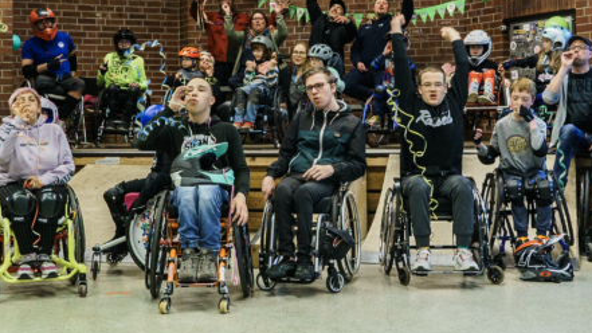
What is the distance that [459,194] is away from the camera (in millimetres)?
4915

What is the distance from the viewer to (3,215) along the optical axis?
476cm

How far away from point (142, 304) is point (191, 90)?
114 centimetres

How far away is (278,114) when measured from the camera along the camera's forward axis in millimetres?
8104

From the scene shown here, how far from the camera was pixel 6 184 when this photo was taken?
4829mm

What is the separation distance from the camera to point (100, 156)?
7.61m

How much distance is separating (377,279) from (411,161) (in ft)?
2.45

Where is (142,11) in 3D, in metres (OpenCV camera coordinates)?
(-1.85, -1.87, 10.43)

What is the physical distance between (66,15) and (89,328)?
22.2 feet

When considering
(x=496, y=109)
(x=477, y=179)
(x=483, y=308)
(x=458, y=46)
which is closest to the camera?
(x=483, y=308)

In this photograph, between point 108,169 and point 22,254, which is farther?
point 108,169

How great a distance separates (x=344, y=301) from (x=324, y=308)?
206 mm

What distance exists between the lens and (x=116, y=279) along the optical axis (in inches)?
212

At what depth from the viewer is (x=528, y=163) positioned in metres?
5.30

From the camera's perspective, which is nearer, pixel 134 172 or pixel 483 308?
pixel 483 308

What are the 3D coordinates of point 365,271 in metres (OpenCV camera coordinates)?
(0.44, 0.67, 5.60)

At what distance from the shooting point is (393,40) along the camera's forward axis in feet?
17.0

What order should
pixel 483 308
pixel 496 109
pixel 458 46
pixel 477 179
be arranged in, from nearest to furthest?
1. pixel 483 308
2. pixel 458 46
3. pixel 477 179
4. pixel 496 109

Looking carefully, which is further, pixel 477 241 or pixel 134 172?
pixel 134 172

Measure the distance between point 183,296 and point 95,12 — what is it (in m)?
6.22

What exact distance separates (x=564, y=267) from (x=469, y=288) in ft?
2.13

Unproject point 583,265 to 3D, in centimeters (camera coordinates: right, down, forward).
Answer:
(192, 66, 591)

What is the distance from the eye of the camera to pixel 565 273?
17.0 ft
